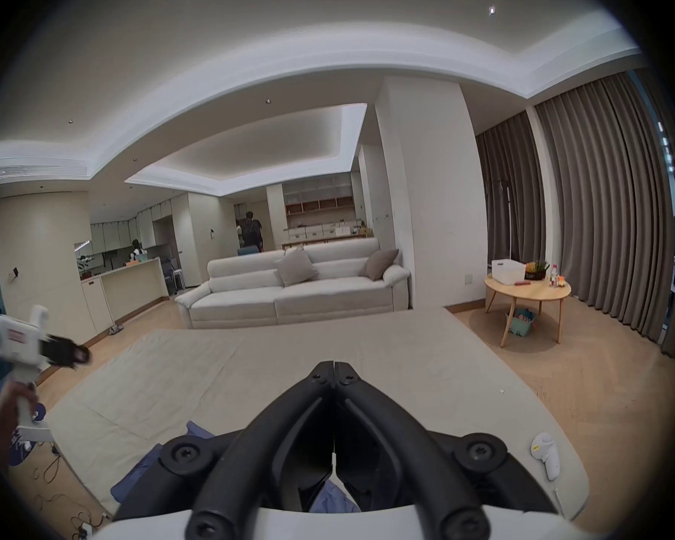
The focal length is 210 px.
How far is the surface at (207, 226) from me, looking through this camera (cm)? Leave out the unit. 490.2
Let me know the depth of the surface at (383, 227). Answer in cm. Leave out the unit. 369.4
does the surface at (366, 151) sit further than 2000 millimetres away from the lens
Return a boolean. True
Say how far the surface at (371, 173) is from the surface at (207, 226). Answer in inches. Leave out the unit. 168.9
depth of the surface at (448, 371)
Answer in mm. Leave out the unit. 603
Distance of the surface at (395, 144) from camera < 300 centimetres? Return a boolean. True
